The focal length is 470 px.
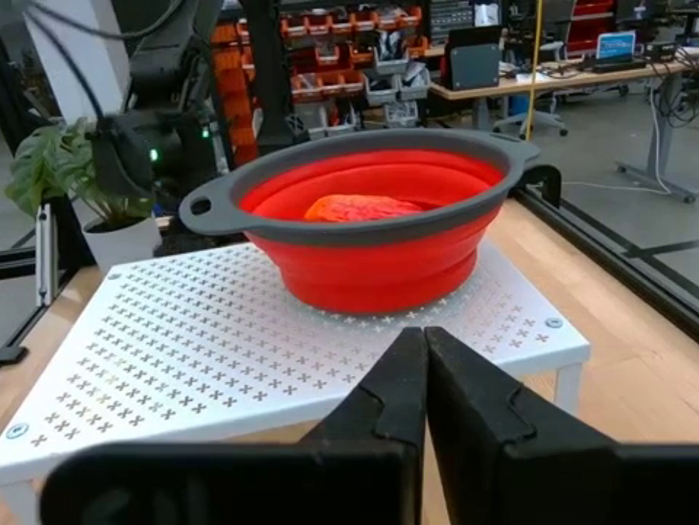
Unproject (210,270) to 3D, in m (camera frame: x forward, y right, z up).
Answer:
(0.391, -0.113, -0.007)

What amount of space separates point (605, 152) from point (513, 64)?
1504 mm

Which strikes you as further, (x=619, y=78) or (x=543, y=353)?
(x=619, y=78)

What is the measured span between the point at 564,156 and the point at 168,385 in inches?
149.29

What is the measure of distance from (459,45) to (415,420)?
236.4 cm

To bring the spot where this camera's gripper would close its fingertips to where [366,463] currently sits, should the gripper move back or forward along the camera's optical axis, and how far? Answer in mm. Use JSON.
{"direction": "back", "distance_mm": 74}

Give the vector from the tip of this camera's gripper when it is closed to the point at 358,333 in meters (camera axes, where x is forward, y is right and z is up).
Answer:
(0.182, -0.010, -0.025)

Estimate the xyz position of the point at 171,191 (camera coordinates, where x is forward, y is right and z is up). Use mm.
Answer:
(513, -190, 75)

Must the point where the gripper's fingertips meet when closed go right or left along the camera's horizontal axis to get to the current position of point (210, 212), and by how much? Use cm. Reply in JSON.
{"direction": "left", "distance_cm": 9.7}

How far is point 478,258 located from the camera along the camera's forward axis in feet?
1.15

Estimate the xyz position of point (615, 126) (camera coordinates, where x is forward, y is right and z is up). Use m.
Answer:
(4.084, 2.398, 1.227)

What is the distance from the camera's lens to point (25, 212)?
0.58 meters

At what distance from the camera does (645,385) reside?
395 millimetres

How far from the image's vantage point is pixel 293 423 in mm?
248

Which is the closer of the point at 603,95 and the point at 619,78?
the point at 619,78

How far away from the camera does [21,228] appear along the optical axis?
3158 mm

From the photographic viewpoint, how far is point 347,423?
62mm

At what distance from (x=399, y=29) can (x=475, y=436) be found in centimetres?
232.8

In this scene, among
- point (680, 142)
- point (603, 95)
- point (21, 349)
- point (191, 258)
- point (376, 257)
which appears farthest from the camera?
point (603, 95)

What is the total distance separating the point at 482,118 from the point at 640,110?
2847 mm

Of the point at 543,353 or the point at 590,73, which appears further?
the point at 590,73

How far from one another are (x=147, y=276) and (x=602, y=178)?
128.99 inches

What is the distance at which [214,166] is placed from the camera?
0.53 metres

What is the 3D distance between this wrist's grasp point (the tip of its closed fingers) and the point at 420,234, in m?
0.14

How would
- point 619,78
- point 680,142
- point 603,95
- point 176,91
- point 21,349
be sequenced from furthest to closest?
point 603,95 > point 680,142 > point 619,78 > point 21,349 > point 176,91

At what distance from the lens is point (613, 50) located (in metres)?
2.34

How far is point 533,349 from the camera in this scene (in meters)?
0.26
